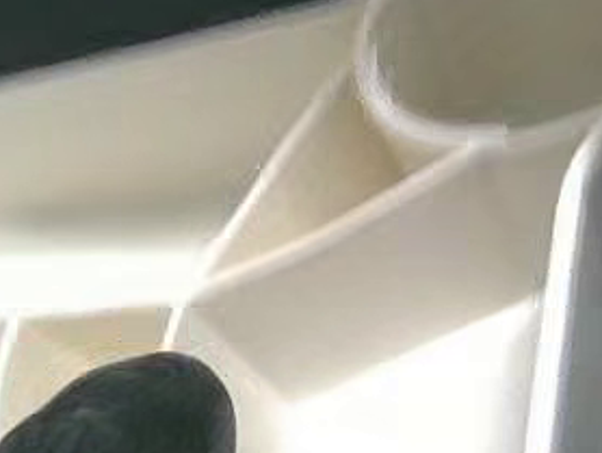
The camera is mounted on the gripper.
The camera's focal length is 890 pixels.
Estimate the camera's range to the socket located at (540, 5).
5.6 inches

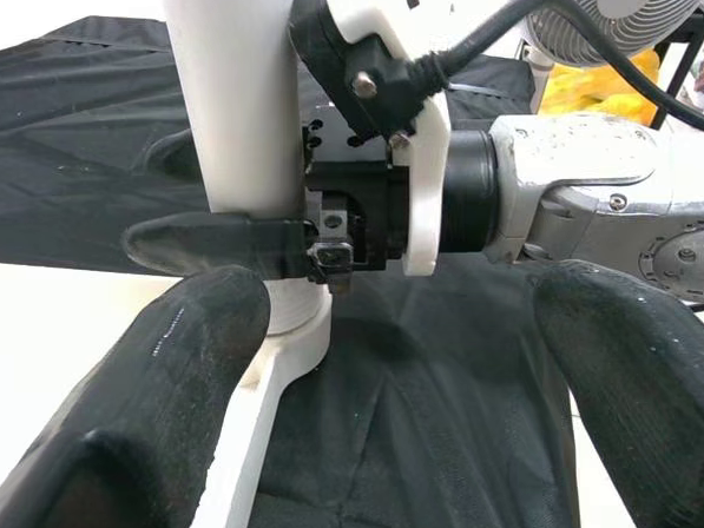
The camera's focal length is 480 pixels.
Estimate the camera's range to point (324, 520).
8.1 inches

